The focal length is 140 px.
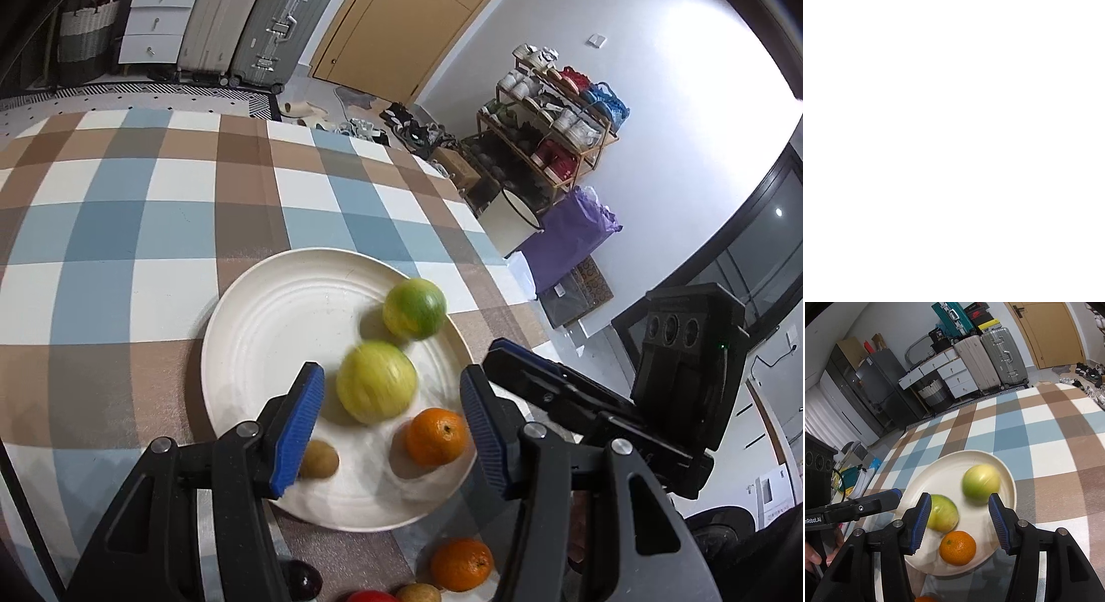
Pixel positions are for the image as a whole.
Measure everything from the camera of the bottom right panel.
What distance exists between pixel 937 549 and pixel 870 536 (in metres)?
0.129

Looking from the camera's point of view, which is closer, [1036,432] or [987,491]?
[987,491]

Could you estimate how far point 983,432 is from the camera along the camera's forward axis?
0.309m

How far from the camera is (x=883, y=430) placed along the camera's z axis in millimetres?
2868

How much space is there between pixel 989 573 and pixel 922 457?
310 millimetres

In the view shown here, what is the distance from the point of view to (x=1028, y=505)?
0.485ft

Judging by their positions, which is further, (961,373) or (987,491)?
(961,373)

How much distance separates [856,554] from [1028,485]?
7.59 inches

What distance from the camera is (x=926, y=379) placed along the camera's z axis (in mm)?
2053

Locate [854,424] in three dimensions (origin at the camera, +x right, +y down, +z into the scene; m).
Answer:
(-2.518, -0.724, 2.852)

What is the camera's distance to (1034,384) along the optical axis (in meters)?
1.255

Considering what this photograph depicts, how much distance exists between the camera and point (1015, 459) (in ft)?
0.691

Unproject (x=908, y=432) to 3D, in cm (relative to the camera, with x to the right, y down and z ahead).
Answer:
(-19.8, -8.3, 58.5)

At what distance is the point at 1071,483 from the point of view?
131 mm

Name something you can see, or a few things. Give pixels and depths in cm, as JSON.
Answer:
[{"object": "plate", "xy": [953, 464], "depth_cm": 25.5}, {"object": "orange", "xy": [958, 548], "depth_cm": 11.9}]

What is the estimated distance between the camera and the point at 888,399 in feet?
6.713

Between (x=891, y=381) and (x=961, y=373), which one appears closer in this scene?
(x=961, y=373)

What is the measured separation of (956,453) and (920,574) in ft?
0.681
